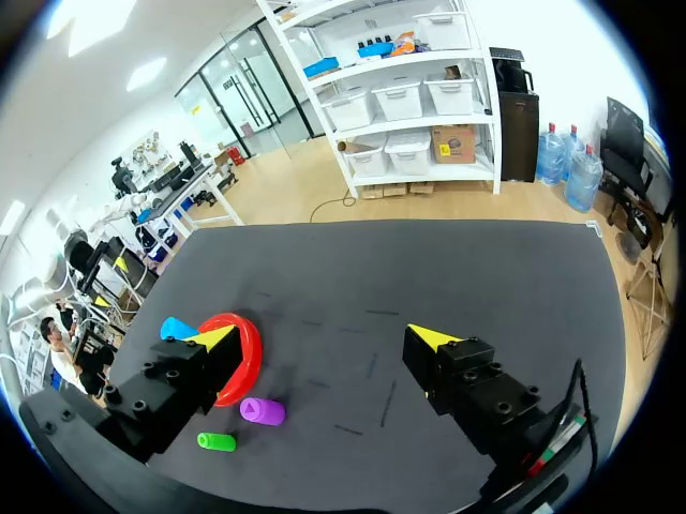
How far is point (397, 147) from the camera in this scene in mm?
1287

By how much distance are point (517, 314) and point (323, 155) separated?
268.7 cm

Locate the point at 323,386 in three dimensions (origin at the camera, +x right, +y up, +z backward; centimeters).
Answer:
(-0.9, -17.2, -25.1)

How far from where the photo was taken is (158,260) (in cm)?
252.8

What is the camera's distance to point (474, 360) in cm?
6.1

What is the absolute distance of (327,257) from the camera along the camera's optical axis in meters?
0.401

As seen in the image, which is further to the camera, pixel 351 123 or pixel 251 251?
pixel 351 123

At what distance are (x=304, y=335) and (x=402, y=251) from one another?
198 mm

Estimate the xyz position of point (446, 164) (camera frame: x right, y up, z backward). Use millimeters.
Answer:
(808, 600, -1351)

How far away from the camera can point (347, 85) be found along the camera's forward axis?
140.3cm

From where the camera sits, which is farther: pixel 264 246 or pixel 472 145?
pixel 472 145

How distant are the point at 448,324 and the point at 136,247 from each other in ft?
13.281

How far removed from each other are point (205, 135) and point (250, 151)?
1229mm

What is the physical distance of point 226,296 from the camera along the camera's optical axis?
44.0cm

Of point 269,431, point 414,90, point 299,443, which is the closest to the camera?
point 299,443

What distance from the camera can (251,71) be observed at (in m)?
2.563

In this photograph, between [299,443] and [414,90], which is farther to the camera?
[414,90]

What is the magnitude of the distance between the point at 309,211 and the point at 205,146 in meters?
3.716

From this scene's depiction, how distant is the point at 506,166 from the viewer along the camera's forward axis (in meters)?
1.115

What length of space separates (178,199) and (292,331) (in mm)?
1560

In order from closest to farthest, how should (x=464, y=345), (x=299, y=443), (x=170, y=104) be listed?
1. (x=464, y=345)
2. (x=299, y=443)
3. (x=170, y=104)

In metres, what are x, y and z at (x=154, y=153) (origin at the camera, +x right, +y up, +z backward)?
(-3.160, 1.748, -2.892)

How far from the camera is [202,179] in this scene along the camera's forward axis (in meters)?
1.542
